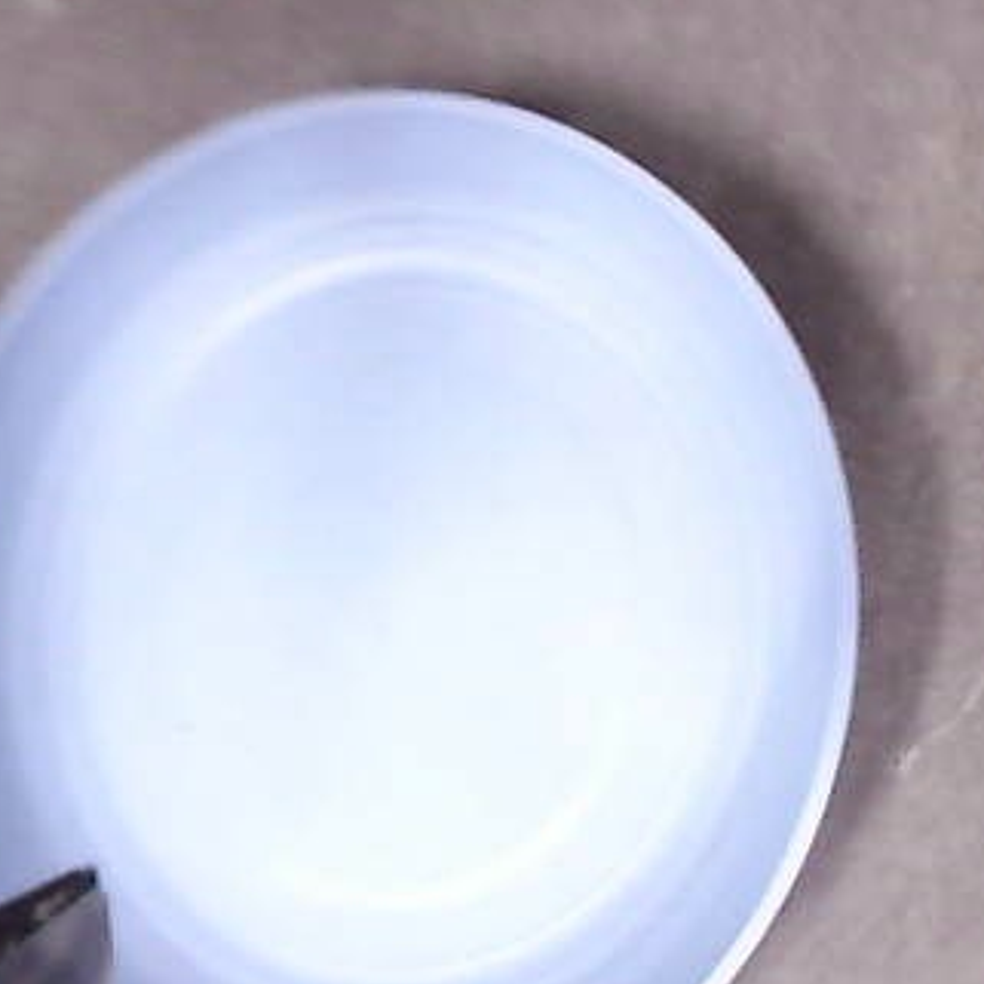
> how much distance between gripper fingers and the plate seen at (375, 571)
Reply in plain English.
From the fingertips, the distance to the plate seen at (375, 571) comes to 16.6 cm.
